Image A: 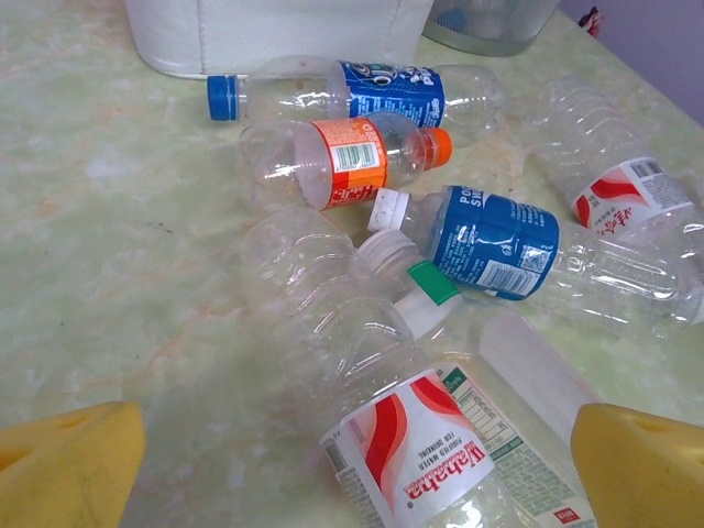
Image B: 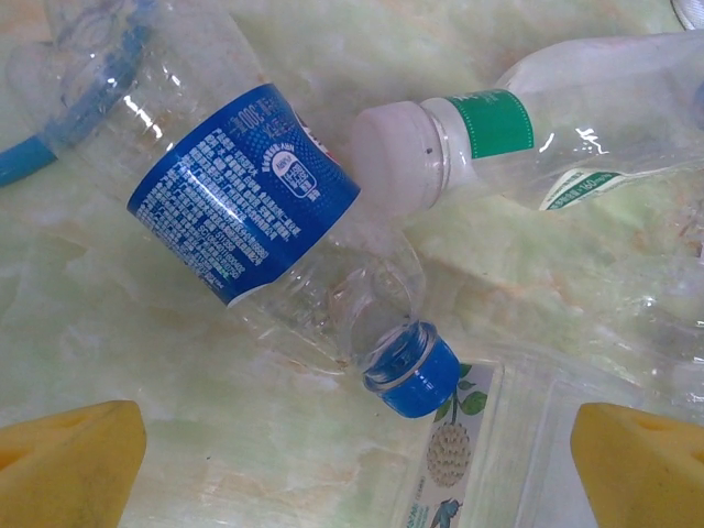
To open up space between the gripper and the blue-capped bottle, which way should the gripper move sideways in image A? left
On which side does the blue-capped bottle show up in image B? left
